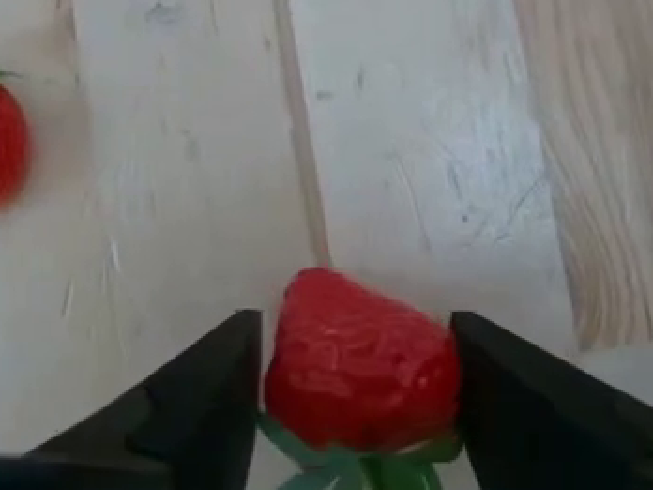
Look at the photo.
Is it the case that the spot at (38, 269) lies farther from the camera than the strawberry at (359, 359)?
yes
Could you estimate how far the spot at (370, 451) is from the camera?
3.7 inches
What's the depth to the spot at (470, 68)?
4.7 inches
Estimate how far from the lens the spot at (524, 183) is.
4.7 inches
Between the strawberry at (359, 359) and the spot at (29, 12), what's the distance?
3.8 inches
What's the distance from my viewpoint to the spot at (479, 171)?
4.7 inches
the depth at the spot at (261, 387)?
4.0 inches
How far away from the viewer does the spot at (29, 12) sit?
4.7 inches
